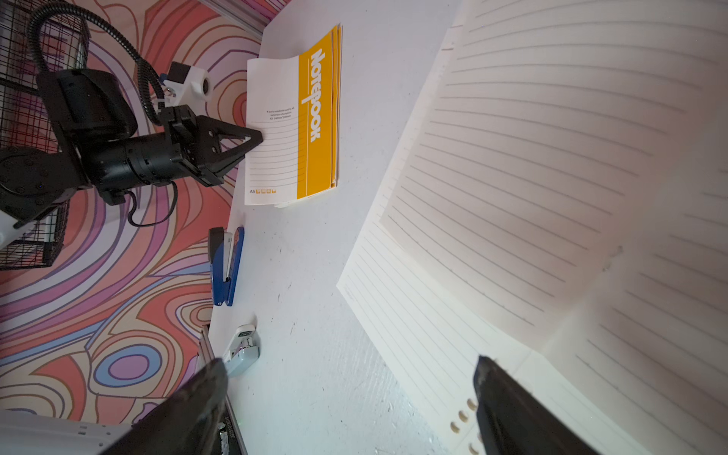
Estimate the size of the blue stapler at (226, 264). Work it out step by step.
Real span: about 13.7 cm
Edges: (226, 231), (226, 303)
Apparent span = 303 - 231 = 72 px
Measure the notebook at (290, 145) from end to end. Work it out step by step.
Real span: about 21.7 cm
Edges: (289, 203), (294, 57)
Apparent span = sqrt((294 - 289)^2 + (203 - 57)^2) = 146 px
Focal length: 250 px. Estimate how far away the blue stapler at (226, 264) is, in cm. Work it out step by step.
Depth = focal length * real span / apparent span = 250 * 13.7 / 72 = 47.6 cm
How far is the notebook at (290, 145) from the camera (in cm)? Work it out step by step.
Depth = focal length * real span / apparent span = 250 * 21.7 / 146 = 37.2 cm
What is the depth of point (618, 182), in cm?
11.6
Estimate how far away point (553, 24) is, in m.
0.145
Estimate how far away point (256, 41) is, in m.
0.631
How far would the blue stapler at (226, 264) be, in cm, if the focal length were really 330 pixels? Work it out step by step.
Depth = focal length * real span / apparent span = 330 * 13.7 / 72 = 62.8 cm
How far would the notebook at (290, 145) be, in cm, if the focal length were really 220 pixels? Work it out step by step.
Depth = focal length * real span / apparent span = 220 * 21.7 / 146 = 32.7 cm
